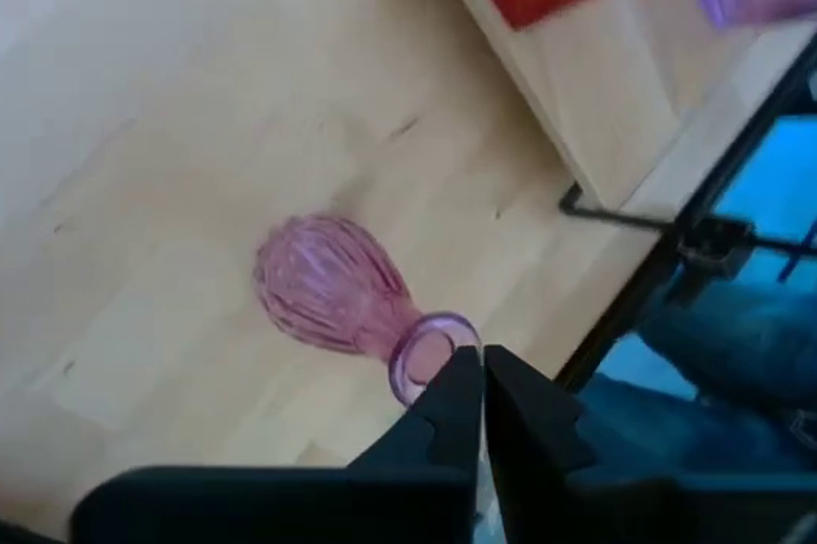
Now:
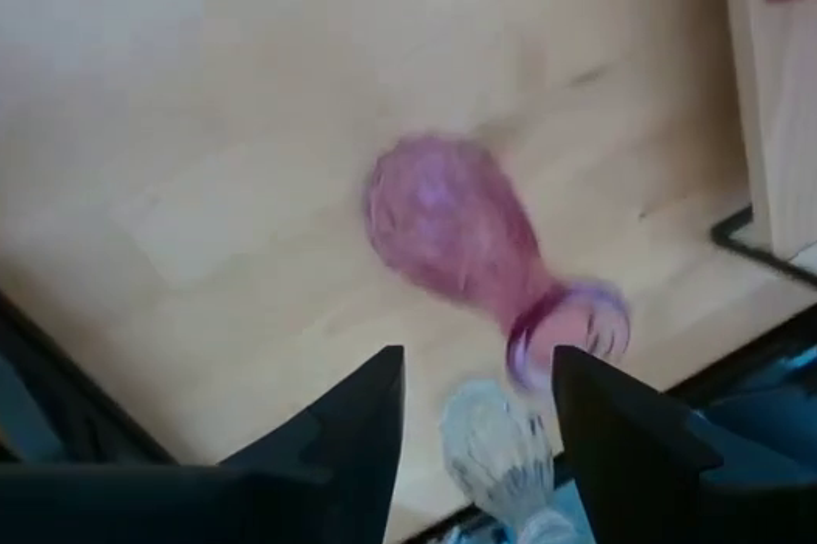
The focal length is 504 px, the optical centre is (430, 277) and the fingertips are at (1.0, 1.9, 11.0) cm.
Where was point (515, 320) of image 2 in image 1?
[390, 358]
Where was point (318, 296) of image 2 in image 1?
[246, 388]
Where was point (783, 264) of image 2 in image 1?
[620, 217]
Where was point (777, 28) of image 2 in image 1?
[533, 50]
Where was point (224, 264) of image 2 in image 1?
[151, 390]
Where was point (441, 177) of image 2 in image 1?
[311, 252]
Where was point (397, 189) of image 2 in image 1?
[281, 272]
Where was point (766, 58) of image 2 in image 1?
[533, 72]
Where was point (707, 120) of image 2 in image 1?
[516, 120]
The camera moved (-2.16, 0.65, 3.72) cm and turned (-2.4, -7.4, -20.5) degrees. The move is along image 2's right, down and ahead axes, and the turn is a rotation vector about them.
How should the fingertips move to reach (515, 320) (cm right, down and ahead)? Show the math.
In image 1: (390, 358)
Lens distortion: small
With the camera's turn undone = (390, 358) rotated by (2.4, 7.4, 20.5) degrees = (432, 329)
Shift in x = 432 − 515 = -83 px
Pixels from centre = 432 − 430 = 2 px
Depth = (focal length × move right − pixels from centre × move ahead) ÷ shift = (504 × (-2.16) − 2 × 3.72) ÷ (-83) = (-1088.64 − 7.44) ÷ (-83) = -1096.08 ÷ (-83) = 13.2 cm
Right of the camera = (x − centre x) × depth ÷ focal length = (515 − 430) × 13.2 ÷ 504 = 2.2 cm
Down from the camera = (y − centre y) × depth ÷ focal length = (320 − 277) × 13.2 ÷ 504 = 1.1 cm
Offset = (right, down, depth) − fingertips = (2.2, 1.1, 13.2) − (1.0, 1.9, 11.0) = (1.2, -0.8, 2.2) cm
Between the fingers? no
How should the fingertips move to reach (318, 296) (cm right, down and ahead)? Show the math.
In image 1: (246, 388)
Lens distortion: small, but the point shifts too little to triangulate reliably
Depth ≈ 25.7 cm
Right of the camera = (x − centre x) × depth ÷ focal length = (318 − 430) × 25.7 ÷ 504 = -5.7 cm
Down from the camera = (y − centre y) × depth ÷ focal length = (296 − 277) × 25.7 ÷ 504 = 1.0 cm
Offset = (right, down, depth) − fingertips = (-5.7, 1.0, 25.7) − (1.0, 1.9, 11.0) = (-6.7, -0.9, 14.7) cm
Between the fingers? no
